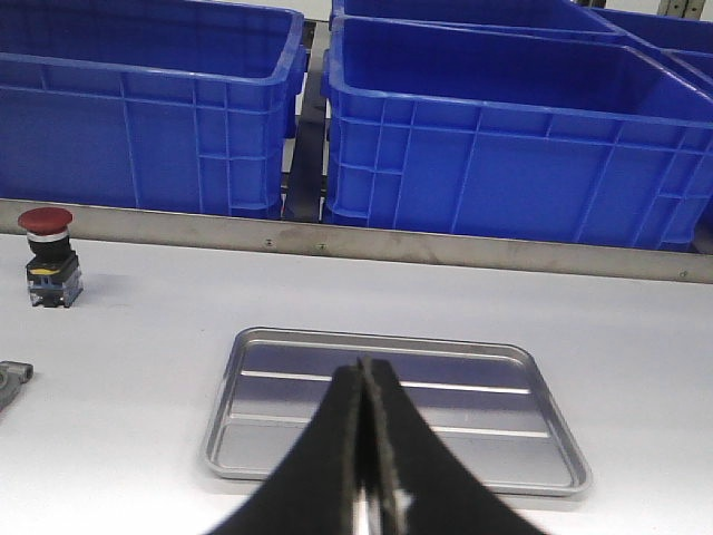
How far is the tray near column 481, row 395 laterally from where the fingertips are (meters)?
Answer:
Laterally, the tray near column 481, row 395 lies away from the gripper tips by 0.090 m right.
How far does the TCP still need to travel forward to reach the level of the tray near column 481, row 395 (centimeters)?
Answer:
The tray near column 481, row 395 lies ahead of the gripper tips, along the gripper axis, by 24.7 cm.
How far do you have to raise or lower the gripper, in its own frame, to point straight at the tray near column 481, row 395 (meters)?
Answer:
The gripper's vertical error to the tray near column 481, row 395, expressed in its own frame, is 0.168 m down.
